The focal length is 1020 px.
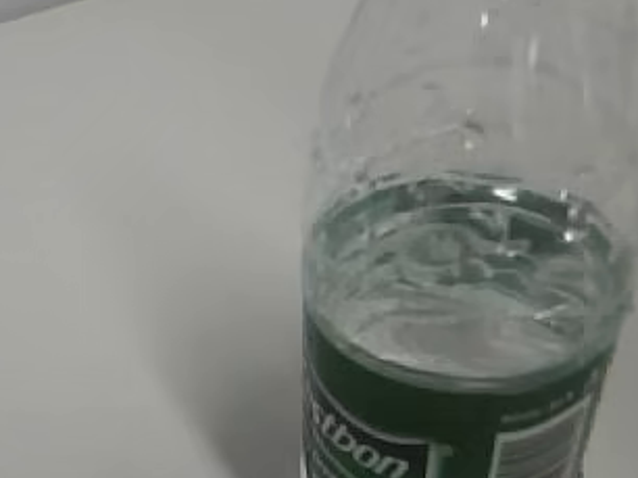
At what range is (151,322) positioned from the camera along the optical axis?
30.9 centimetres

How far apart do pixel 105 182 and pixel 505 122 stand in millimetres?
152

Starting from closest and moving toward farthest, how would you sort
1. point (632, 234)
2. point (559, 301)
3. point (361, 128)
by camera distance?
point (559, 301) → point (632, 234) → point (361, 128)

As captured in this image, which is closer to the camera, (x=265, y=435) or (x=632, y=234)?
(x=265, y=435)

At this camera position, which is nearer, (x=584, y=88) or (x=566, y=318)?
(x=566, y=318)

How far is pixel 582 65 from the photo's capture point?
437 mm

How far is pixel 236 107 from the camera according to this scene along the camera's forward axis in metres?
0.417

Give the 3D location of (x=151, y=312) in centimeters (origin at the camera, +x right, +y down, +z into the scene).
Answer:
(-5.2, 2.3, 31.3)

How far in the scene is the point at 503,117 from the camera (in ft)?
1.326

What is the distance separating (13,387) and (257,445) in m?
0.074

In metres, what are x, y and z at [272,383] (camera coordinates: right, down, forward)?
(-0.013, 0.041, 0.288)

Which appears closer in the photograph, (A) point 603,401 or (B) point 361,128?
(A) point 603,401

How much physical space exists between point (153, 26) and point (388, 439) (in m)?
0.334

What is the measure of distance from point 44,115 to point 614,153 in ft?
0.714

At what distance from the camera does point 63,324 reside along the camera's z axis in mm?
308

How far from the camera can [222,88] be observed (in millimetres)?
430

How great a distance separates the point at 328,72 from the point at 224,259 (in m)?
0.135

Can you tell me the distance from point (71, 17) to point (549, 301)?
1.207 ft

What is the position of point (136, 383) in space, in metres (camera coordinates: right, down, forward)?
(-0.052, 0.041, 0.288)

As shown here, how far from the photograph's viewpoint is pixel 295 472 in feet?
0.859

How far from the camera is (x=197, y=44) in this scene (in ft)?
1.518

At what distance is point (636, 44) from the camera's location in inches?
17.69

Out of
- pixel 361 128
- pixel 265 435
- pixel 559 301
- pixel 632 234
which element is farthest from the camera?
pixel 361 128
